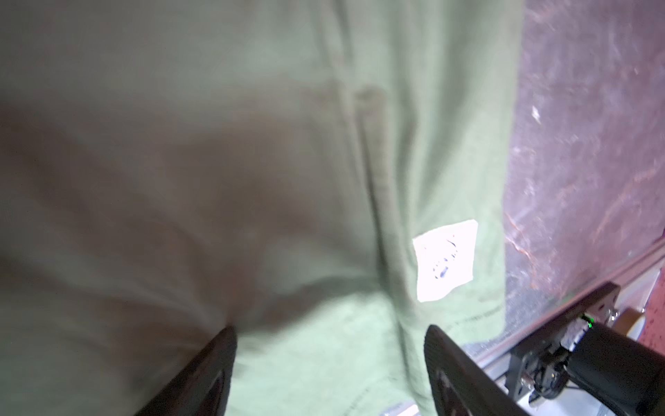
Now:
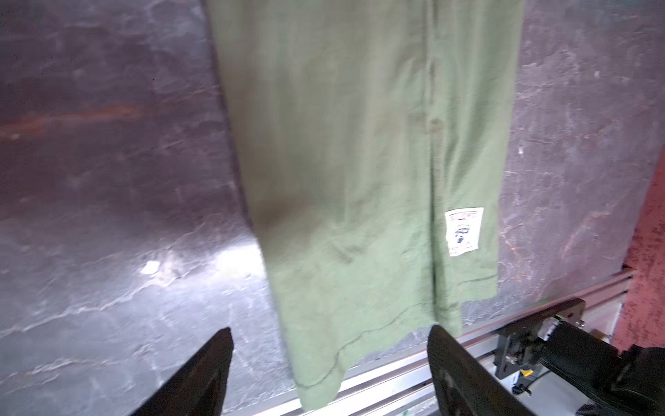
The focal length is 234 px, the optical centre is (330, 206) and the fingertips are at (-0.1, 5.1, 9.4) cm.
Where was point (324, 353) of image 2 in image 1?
out of view
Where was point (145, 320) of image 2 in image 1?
out of view
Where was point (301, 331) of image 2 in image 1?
out of view
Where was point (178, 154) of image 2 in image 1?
out of view
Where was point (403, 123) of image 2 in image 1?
[296, 113]
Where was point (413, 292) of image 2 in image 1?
[375, 365]
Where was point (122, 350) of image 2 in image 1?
out of view
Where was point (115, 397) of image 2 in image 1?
out of view
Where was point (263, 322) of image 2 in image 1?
out of view
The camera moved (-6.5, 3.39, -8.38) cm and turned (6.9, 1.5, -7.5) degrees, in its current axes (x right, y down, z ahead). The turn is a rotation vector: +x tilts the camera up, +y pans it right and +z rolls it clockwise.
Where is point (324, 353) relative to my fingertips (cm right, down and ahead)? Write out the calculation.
Match in image 1: out of view, so can't triangulate
Estimated depth ≈ 17.0 cm
Right of the camera ≈ -0.4 cm
Down from the camera ≈ 10.0 cm
From the fingertips = (right, down, depth) − fingertips = (-0.4, 10.0, 17.0) − (-0.1, 5.1, 9.4) = (-0.3, 4.9, 7.6) cm
Would the fingertips close on that exact spot? no
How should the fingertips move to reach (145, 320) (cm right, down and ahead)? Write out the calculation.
Match in image 1: out of view, so can't triangulate
Estimated depth ≈ 13.3 cm
Right of the camera ≈ -10.5 cm
Down from the camera ≈ 6.0 cm
From the fingertips = (right, down, depth) − fingertips = (-10.5, 6.0, 13.3) − (-0.1, 5.1, 9.4) = (-10.4, 0.9, 3.9) cm
Would the fingertips close on that exact spot? no
